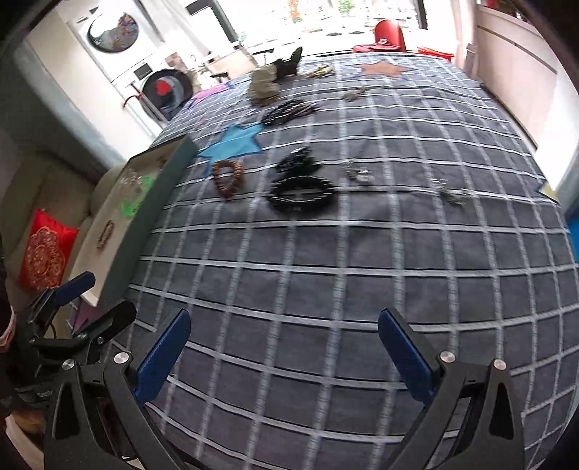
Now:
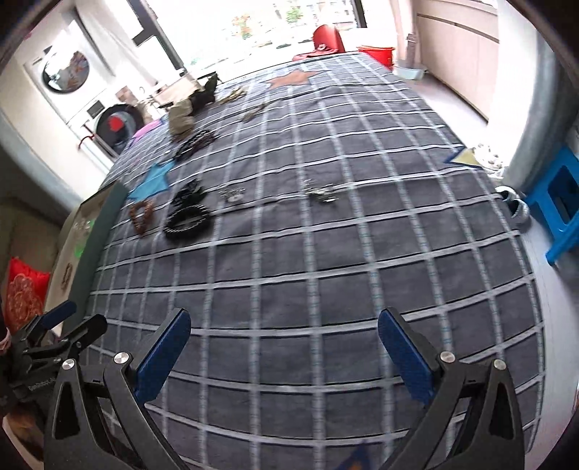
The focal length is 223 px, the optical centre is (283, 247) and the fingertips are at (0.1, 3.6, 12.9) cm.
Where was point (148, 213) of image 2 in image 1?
[239, 175]
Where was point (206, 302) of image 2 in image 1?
[337, 289]
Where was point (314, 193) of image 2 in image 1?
[445, 193]
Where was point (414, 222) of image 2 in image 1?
[520, 240]
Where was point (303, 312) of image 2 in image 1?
[446, 309]
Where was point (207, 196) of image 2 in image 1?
[321, 169]
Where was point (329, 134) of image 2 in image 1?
[444, 136]
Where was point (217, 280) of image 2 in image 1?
[351, 265]
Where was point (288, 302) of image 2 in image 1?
[431, 298]
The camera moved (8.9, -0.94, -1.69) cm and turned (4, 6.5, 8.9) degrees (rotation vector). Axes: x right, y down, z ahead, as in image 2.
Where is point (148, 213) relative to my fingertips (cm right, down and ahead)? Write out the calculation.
Match in image 1: (239, 175)
Lens distortion: too large to triangulate
Estimated depth ≈ 25.3 cm
Right of the camera ≈ -17.7 cm
Down from the camera ≈ -4.4 cm
From the fingertips = (right, down, depth) - fingertips = (-17.7, -4.4, 25.3) - (0.1, 3.6, 12.9) = (-17.8, -8.0, 12.4) cm
Between the fingers? no
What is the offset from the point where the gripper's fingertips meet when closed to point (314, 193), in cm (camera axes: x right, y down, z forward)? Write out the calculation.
Match in image 1: (445, 193)
Lens distortion: too large to triangulate
Estimated depth ≈ 19.2 cm
Right of the camera = (x - centre x) × depth / focal length = (314 - 283) × 19.2 / 223 = 2.7 cm
Down from the camera = (y - centre y) × depth / focal length = (193 - 247) × 19.2 / 223 = -4.6 cm
From the fingertips = (right, down, depth) - fingertips = (2.7, -4.6, 19.2) - (0.1, 3.6, 12.9) = (2.6, -8.2, 6.3) cm
Between the fingers? no
